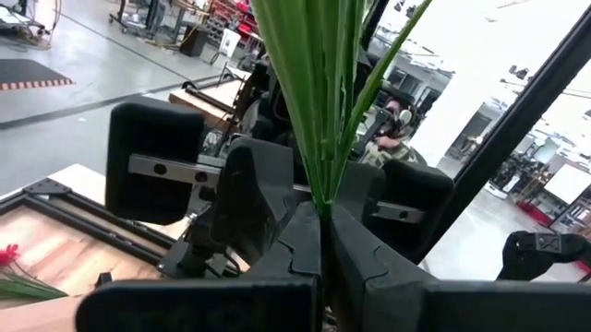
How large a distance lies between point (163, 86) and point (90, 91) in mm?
1038

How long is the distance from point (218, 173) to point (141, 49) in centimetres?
524.2

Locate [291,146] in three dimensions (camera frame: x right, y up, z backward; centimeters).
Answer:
(-0.4, 1.3, -17.9)

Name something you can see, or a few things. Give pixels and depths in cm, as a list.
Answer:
- bunched green stems (323, 197): 10.4 cm

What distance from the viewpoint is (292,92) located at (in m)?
0.094

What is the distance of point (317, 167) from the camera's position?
0.101 metres

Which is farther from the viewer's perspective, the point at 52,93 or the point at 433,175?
the point at 52,93

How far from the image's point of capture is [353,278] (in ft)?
0.231

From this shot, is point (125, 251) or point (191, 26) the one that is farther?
point (191, 26)

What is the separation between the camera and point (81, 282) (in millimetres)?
527

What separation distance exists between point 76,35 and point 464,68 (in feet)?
17.483

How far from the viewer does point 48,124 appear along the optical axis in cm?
222.8

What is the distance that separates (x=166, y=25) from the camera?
482.6 centimetres

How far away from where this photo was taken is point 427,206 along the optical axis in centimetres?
18.6

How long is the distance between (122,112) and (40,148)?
2.486m

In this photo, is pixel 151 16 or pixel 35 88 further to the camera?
pixel 151 16

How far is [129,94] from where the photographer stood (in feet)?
10.524

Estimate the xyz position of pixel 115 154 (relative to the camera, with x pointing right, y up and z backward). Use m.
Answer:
(-0.086, 0.007, -0.140)
